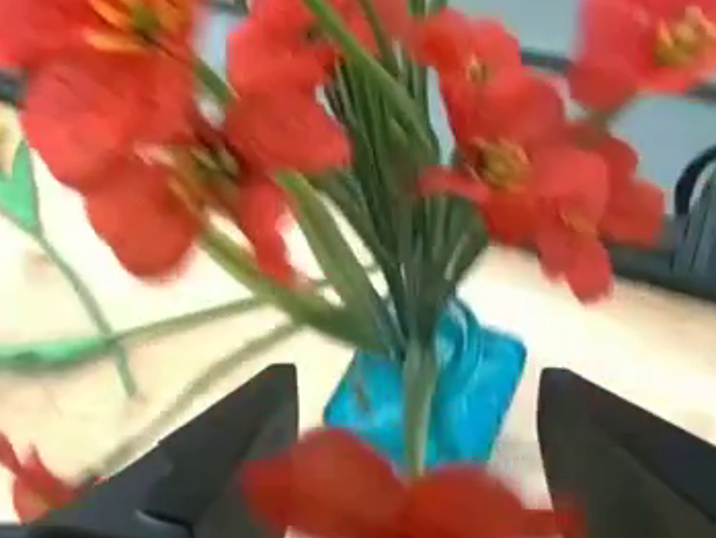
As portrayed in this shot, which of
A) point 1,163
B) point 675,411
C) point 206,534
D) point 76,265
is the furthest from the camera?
point 1,163

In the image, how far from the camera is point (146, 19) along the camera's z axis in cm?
12.3

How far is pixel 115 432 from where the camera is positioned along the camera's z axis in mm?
380

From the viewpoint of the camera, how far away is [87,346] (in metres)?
0.41

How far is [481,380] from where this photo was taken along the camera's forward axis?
253 mm

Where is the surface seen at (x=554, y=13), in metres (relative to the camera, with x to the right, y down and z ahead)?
(0.560, -0.727, 1.890)

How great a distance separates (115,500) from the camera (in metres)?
0.06

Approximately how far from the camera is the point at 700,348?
1.175ft

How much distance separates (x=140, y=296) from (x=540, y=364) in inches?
9.98

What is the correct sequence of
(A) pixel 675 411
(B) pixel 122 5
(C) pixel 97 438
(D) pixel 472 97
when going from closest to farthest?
(B) pixel 122 5
(D) pixel 472 97
(A) pixel 675 411
(C) pixel 97 438

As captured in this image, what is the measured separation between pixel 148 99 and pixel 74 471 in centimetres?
31.0

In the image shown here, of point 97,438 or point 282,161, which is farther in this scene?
point 97,438

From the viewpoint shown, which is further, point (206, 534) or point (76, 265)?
point (76, 265)

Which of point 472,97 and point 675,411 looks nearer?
point 472,97

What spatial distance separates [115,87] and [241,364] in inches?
11.27

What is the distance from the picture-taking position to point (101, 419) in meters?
0.39

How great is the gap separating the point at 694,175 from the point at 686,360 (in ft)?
3.33

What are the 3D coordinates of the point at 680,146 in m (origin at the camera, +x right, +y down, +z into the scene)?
(0.755, -0.286, 1.553)

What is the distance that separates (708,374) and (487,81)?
277 millimetres

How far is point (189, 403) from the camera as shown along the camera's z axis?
0.38 m

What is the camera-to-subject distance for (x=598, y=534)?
0.274 feet

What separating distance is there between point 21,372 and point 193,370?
113mm

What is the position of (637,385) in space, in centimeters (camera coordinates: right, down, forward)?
(14.9, 6.2, 35.2)
